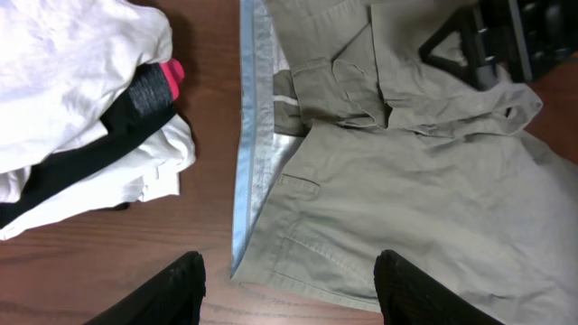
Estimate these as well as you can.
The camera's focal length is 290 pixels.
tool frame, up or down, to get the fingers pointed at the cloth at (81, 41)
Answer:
up
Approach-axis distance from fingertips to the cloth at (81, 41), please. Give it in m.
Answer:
0.185
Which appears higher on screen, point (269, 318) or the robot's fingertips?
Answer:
The robot's fingertips.
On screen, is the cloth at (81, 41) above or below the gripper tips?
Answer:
Above.
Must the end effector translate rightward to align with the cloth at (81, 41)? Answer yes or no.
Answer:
No.
